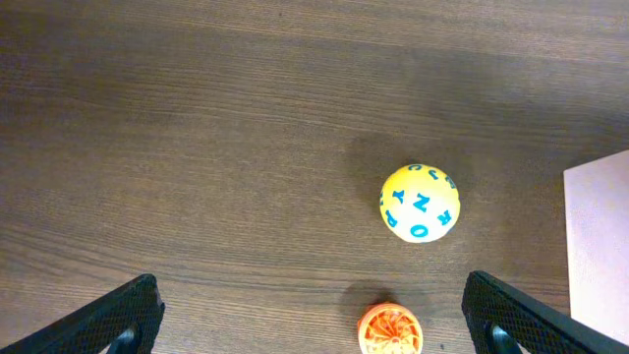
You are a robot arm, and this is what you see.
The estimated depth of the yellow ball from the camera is twenty-four centimetres.
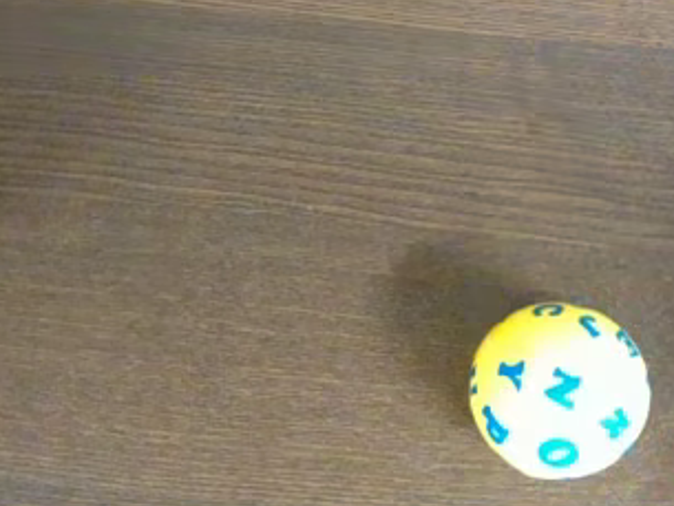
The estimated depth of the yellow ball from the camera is twenty-four centimetres.
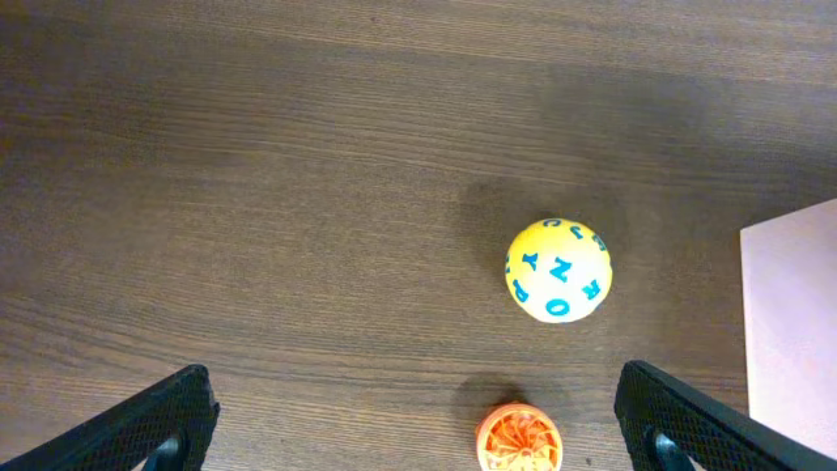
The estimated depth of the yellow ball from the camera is twenty-four centimetres.
